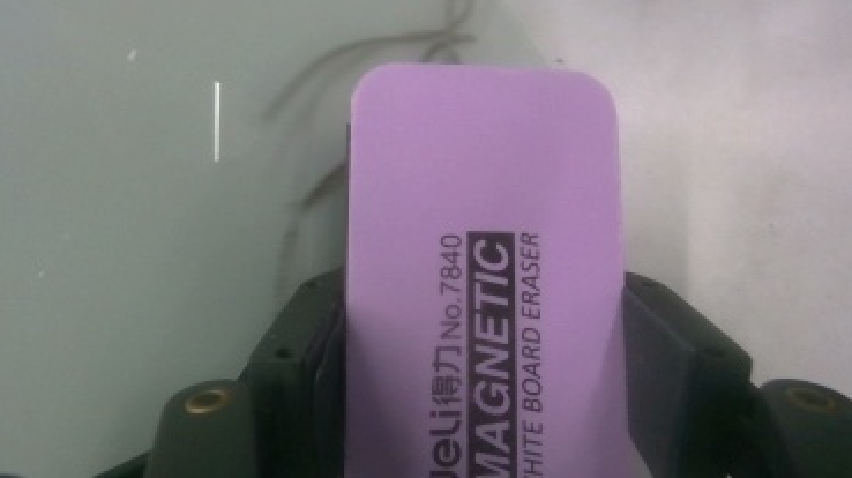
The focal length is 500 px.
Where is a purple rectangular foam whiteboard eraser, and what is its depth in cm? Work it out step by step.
Position in the image: (488, 460)
Edges: (347, 309), (619, 309)
Size in the image = 619 - 347 = 272 px
Actual size: about 4.3 cm
Distance = focal length * actual size / size in the image = 500 * 4.3 / 272 = 7.9 cm
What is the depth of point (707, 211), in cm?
15.1
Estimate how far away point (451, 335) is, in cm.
7.6
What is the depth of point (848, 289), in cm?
12.7
